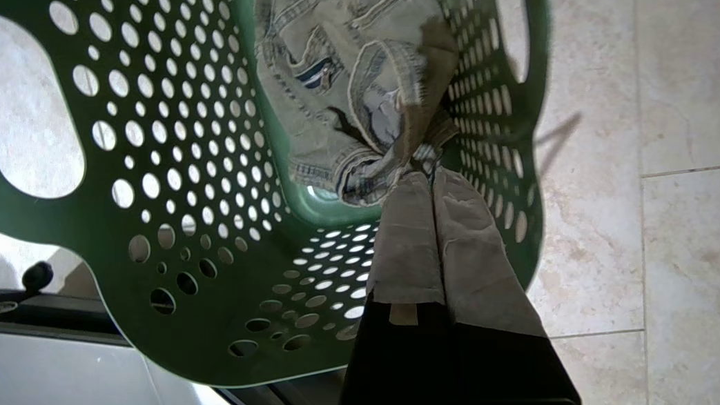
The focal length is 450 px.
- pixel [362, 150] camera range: 0.503 metres.
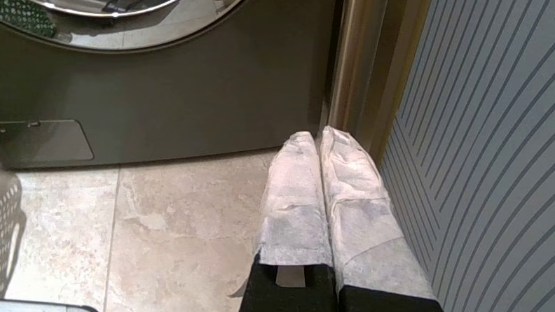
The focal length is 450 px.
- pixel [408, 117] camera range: 0.390 metres.
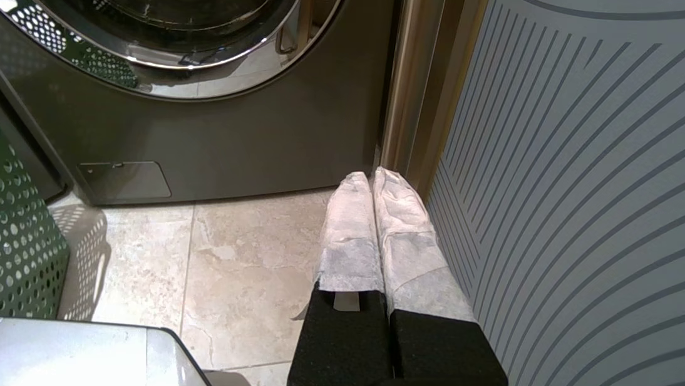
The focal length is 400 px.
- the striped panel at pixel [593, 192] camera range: 0.204 metres.
